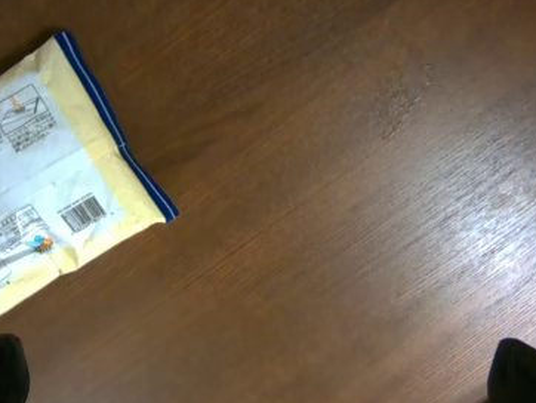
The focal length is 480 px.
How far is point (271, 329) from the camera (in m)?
0.37
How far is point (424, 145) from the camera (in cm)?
34.9
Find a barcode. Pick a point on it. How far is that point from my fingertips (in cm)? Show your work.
Where the fingertips would meet: at (255, 363), depth: about 9.5 cm
Barcode: at (85, 212), depth: about 30.9 cm
Forward = object depth - fingertip depth = 30.9 - 9.5 = 21.4 cm
Right of the fingertips: about -11.0 cm
Down from the fingertips: about -1.8 cm
Straight-line distance = sqrt(forward^2 + right^2 + down^2) = sqrt(21.4^2 + (-11.0)^2 + (-1.8)^2) = 24.1 cm
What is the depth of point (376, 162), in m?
0.35
